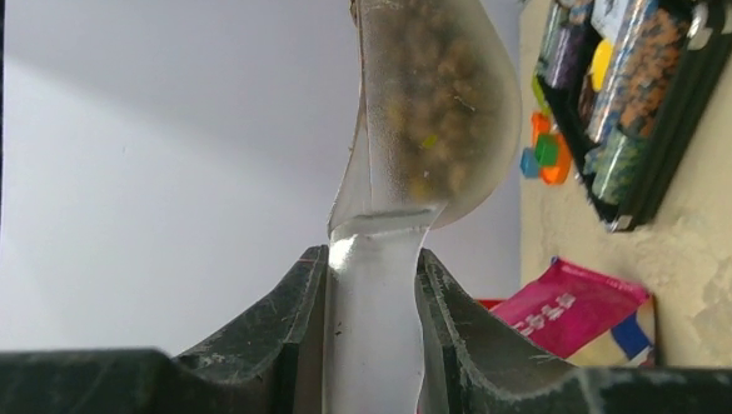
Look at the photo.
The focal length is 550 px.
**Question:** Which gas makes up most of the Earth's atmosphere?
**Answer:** Nitrogen

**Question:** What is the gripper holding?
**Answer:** A translucent plastic scoop with brown pieces in it

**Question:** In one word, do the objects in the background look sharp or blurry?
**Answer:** Blurry

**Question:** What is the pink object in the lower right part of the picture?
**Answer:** A packet with pale writing

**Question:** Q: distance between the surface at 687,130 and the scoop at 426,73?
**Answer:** 376 mm.

